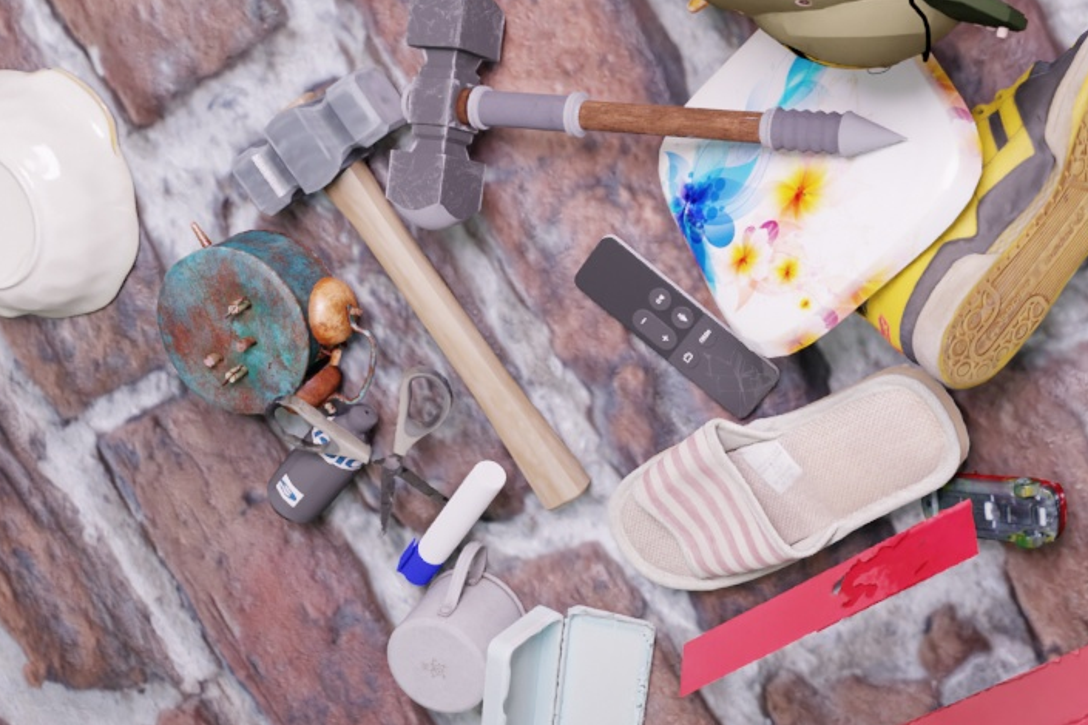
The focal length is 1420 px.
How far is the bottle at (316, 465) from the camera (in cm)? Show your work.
Opposite edges: (374, 409), (278, 515)
Physical size across the view ~ 10.3 cm
Apparent size = sqrt((374 - 278)**2 + (515 - 409)**2) = 143 px
Distance = focal length * physical size / apparent size = 1420 * 10.3 / 143 = 102.3 cm
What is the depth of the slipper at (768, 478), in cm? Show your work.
Opposite edges: (619, 551), (957, 405)
Physical size across the view ~ 23.6 cm
Apparent size = sqrt((957 - 619)**2 + (551 - 405)**2) = 368 px
Distance = focal length * physical size / apparent size = 1420 * 23.6 / 368 = 91.1 cm
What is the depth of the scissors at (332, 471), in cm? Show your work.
Opposite edges: (267, 486), (449, 414)
Physical size across the view ~ 13.5 cm
Apparent size = sqrt((449 - 267)**2 + (486 - 414)**2) = 196 px
Distance = focal length * physical size / apparent size = 1420 * 13.5 / 196 = 97.8 cm
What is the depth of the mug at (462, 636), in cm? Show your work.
Opposite edges: (502, 580), (411, 699)
Physical size across the view ~ 10.7 cm
Apparent size = sqrt((502 - 411)**2 + (699 - 580)**2) = 150 px
Distance = focal length * physical size / apparent size = 1420 * 10.7 / 150 = 101.3 cm
